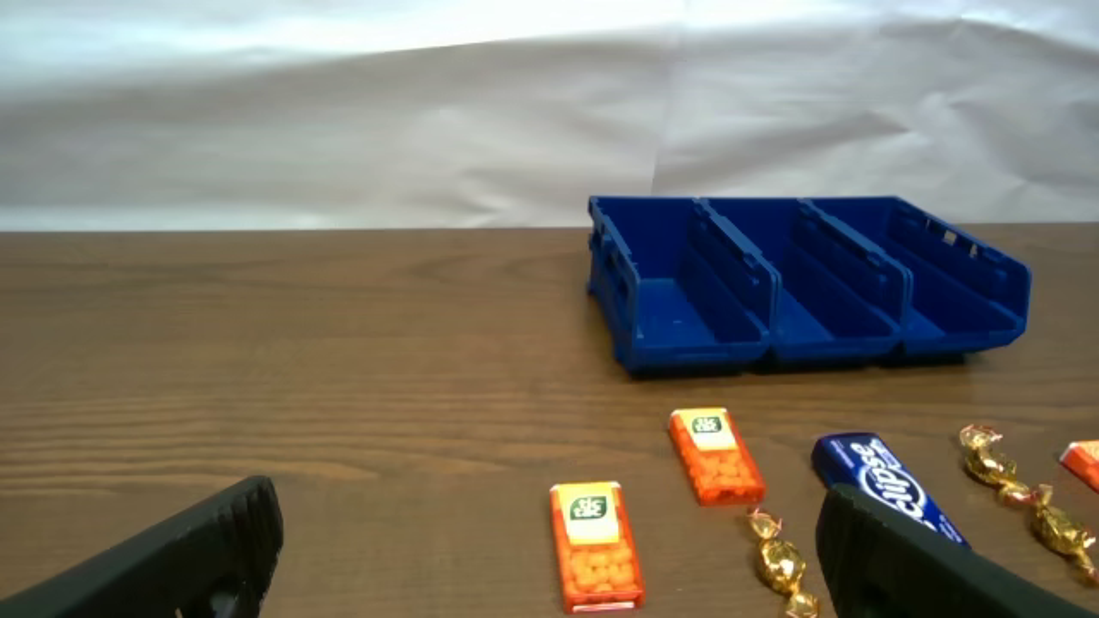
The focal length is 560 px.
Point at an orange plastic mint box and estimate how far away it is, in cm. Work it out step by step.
Position in the image: (596, 555)
Endpoints: (556, 552), (633, 540)
Size in the image = sqrt((633 - 556)^2 + (552 - 540)^2) = 78 px
Real size ≈ 3.8 cm
Distance from the camera = focal length * real size / size in the image = 560 * 3.8 / 78 = 27.3 cm
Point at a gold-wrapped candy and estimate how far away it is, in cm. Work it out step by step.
Position in the image: (780, 563)
Endpoints: (759, 571), (800, 558)
Size in the image = sqrt((800 - 759)^2 + (571 - 558)^2) = 43 px
Real size ≈ 2.1 cm
Distance from the camera = focal length * real size / size in the image = 560 * 2.1 / 43 = 27.3 cm
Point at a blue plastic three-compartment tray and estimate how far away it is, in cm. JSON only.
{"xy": [814, 280], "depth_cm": 47.1}
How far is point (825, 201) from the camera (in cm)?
51.1
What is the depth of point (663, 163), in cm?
59.5
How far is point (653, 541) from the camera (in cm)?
28.8
